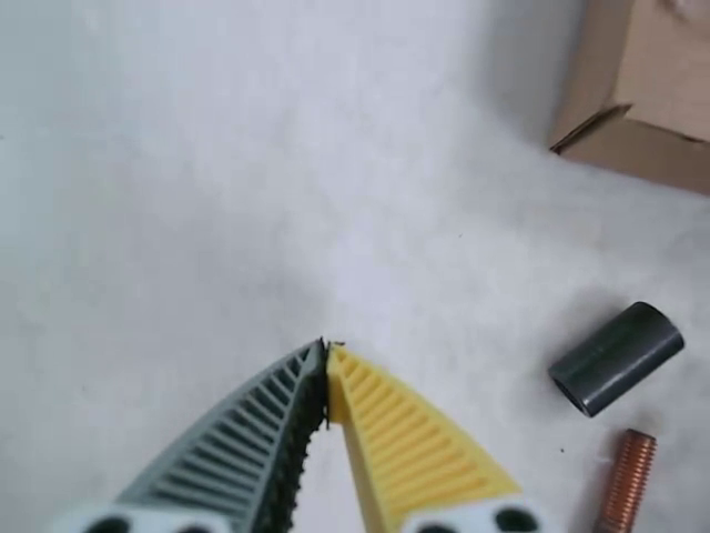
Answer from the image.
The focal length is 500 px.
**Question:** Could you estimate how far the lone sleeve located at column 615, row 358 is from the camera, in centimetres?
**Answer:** Maybe 14.1 cm.

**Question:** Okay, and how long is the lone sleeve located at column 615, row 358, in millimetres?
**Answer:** 35 mm, roughly.

